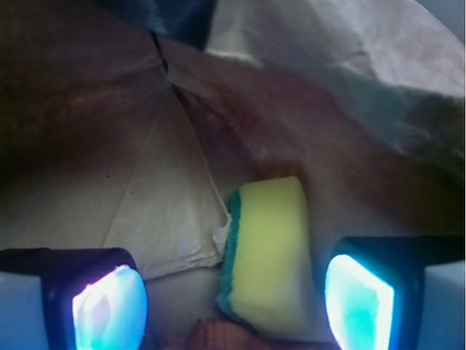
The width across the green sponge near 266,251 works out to 3.1cm.
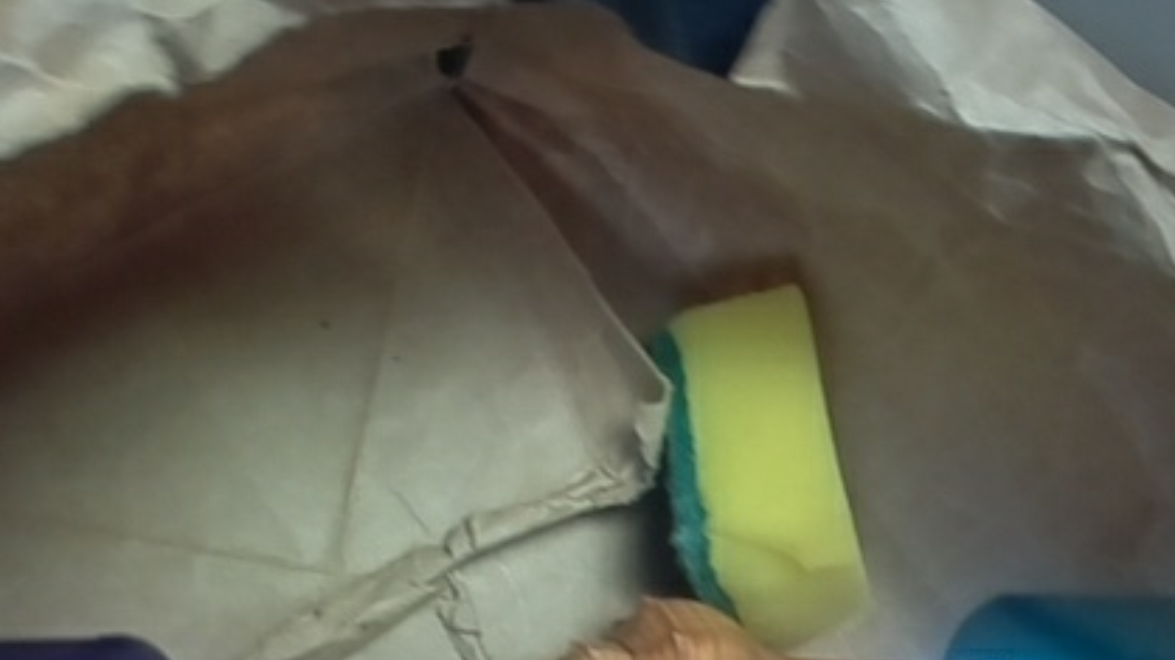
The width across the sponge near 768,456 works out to 2.9cm.
